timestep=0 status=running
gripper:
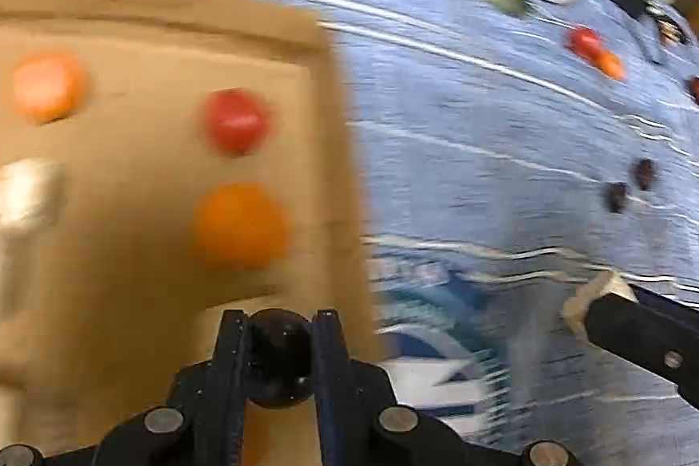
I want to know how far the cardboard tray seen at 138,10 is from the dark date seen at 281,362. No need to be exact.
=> 196 mm
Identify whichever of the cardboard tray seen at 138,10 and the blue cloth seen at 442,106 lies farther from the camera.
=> The blue cloth
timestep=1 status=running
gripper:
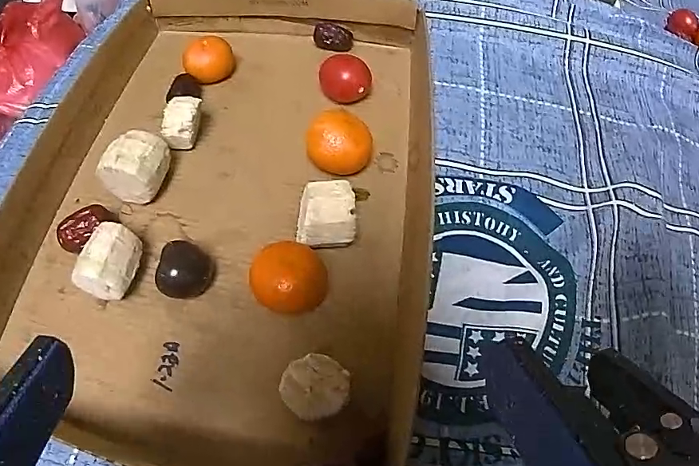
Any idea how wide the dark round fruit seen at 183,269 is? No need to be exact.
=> 29 mm
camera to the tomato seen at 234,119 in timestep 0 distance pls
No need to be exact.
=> 214 mm
